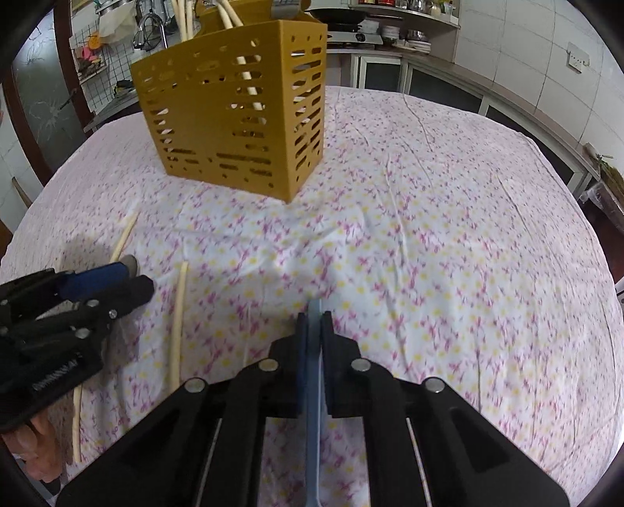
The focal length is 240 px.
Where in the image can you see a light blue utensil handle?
(314, 390)

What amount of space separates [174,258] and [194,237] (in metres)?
0.022

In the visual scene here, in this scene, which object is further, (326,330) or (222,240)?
(222,240)

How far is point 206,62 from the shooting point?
103mm

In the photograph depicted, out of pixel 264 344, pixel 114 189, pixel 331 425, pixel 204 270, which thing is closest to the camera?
pixel 331 425

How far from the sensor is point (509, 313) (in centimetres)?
12.0

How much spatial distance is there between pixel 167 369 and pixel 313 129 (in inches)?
7.72

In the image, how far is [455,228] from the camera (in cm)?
16.1

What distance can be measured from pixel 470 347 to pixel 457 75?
116.4 centimetres

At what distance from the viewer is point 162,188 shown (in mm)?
194

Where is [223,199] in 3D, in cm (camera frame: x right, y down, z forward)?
(-7.2, -4.6, 18.1)

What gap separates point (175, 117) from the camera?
14.7 cm

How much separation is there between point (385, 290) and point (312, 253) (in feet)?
0.166

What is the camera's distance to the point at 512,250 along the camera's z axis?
0.148 metres

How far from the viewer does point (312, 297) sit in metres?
0.134

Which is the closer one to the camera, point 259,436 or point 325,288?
point 259,436

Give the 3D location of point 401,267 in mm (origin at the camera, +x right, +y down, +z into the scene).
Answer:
(56, 7, 144)

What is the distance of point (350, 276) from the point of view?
142 millimetres
